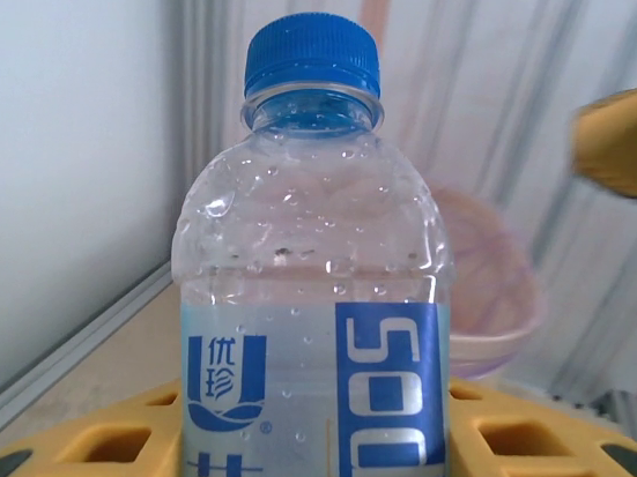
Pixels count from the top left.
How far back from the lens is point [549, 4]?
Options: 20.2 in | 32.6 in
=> 20.2 in
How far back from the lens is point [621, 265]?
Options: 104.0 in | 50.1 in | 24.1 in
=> 24.1 in
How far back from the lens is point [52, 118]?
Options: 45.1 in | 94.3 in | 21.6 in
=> 21.6 in
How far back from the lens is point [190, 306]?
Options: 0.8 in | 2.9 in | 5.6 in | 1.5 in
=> 2.9 in
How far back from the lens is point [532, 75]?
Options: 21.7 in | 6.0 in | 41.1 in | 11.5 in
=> 21.7 in
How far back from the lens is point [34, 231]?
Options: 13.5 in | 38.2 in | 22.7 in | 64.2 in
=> 22.7 in
